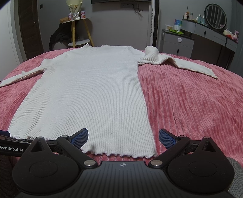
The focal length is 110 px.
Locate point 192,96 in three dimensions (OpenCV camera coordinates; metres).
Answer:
(0.176, -0.017, 0.248)

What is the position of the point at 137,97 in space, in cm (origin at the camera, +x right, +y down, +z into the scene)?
(3.1, -1.1, 23.5)

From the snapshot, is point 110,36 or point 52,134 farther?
point 110,36

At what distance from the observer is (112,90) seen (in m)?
0.252

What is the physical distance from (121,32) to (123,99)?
1.811 meters

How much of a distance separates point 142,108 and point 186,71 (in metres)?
0.258

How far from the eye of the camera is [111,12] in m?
1.391

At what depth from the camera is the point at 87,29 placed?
1522mm

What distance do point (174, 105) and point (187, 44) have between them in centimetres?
137.2

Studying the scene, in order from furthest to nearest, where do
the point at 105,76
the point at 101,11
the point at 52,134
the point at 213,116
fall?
the point at 101,11
the point at 105,76
the point at 213,116
the point at 52,134

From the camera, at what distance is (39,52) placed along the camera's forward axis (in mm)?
2007

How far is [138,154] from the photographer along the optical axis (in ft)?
0.504

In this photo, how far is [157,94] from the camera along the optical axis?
0.253 metres

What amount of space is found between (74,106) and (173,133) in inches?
7.82

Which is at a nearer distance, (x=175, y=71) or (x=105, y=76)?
(x=105, y=76)

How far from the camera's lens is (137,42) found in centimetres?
170.8

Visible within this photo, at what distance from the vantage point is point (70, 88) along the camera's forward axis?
265 millimetres

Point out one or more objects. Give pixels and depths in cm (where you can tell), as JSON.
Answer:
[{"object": "pink corduroy bedspread", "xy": [189, 106], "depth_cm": 22.5}, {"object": "white ribbed long-sleeved sweater", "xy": [91, 94], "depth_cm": 24.4}, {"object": "oval mirror", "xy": [215, 16]}, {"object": "yellow-legged side table", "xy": [74, 33], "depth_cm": 134.4}]
